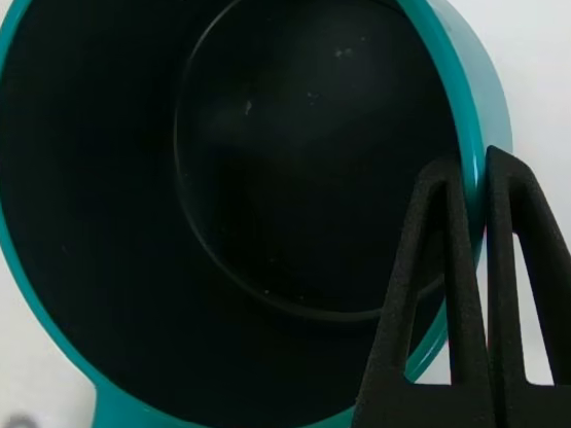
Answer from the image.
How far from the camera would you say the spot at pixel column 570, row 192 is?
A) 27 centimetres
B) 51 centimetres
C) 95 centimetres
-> A
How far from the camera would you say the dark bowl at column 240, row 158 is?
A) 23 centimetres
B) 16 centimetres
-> A
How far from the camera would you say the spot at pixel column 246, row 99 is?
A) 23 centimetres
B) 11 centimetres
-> A
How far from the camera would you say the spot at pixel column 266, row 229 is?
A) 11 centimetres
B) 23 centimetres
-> B
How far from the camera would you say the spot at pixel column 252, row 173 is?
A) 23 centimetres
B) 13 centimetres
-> A
